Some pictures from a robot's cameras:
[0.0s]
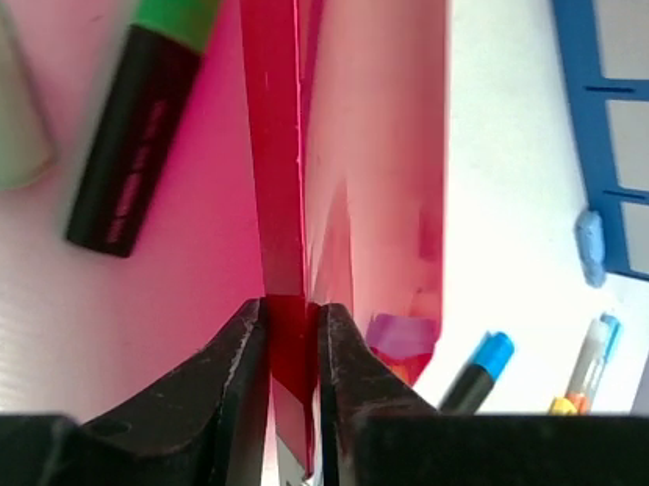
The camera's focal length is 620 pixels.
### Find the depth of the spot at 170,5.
194 millimetres or so.

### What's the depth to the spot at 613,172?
474 millimetres, roughly.

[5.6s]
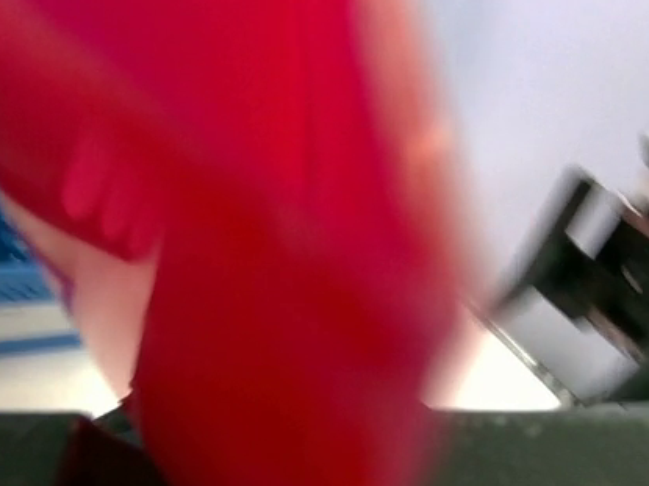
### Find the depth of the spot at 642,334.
Somewhere near 405 millimetres.

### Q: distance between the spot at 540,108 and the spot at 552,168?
About 78 millimetres.

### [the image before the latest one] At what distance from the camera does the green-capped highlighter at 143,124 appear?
I'd estimate 196 millimetres.

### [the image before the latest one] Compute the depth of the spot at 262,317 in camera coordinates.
Its depth is about 131 millimetres.

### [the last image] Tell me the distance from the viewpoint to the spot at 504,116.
Its depth is about 810 millimetres.

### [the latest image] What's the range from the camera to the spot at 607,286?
That's 420 millimetres.

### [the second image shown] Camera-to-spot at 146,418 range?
Roughly 78 millimetres.

